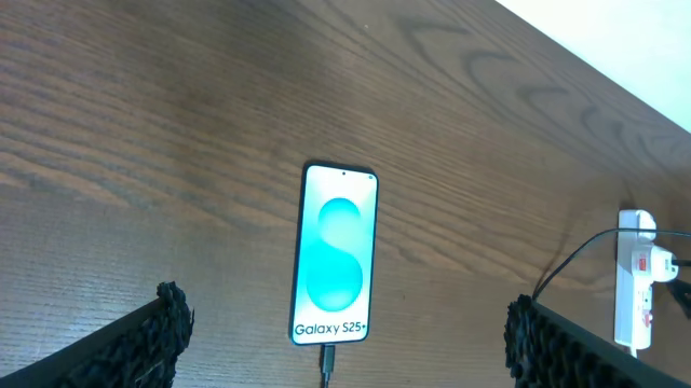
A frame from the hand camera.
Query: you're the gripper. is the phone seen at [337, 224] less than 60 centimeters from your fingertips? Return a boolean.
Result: True
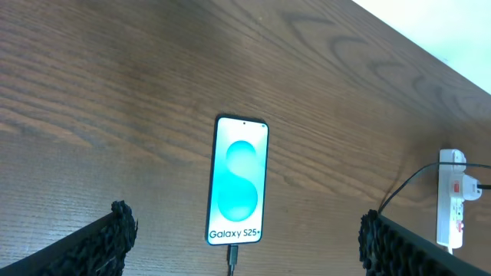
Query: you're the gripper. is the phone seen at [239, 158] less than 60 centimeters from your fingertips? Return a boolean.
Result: True
